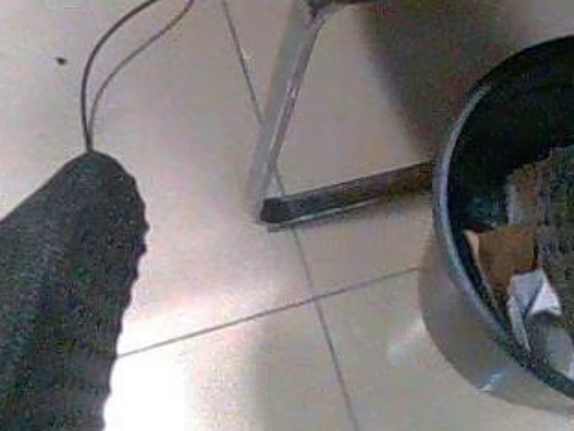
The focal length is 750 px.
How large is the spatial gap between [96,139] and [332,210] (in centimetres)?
25.3

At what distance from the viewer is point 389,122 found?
29.89 inches

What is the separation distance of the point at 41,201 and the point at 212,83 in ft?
2.320

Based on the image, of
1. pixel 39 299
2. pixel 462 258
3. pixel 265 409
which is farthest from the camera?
pixel 265 409

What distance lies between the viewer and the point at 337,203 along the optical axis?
736 mm

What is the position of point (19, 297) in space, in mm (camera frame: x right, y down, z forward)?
(-25, 7, 69)

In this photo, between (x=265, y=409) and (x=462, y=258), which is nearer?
(x=462, y=258)

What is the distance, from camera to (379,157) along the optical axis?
0.750m

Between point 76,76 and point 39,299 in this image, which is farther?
point 76,76

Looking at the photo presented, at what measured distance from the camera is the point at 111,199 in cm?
9.2

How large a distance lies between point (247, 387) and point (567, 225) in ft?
2.044

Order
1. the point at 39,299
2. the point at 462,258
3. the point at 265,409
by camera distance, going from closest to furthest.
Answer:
1. the point at 39,299
2. the point at 462,258
3. the point at 265,409

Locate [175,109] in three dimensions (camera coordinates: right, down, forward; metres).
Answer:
(-0.117, -0.110, 0.769)

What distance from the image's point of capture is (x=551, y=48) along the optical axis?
1.664ft

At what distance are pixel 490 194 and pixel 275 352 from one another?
9.56 inches

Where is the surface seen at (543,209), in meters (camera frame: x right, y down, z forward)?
(0.035, -0.001, 0.102)

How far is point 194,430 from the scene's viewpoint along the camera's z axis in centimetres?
68.5

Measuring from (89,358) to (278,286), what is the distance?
639mm

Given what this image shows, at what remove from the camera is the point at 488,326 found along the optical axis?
467 millimetres

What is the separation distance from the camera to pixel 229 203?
29.15 inches

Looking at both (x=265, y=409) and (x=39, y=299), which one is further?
(x=265, y=409)

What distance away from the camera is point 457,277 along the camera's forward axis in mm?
473

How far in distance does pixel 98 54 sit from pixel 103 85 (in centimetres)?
3.9
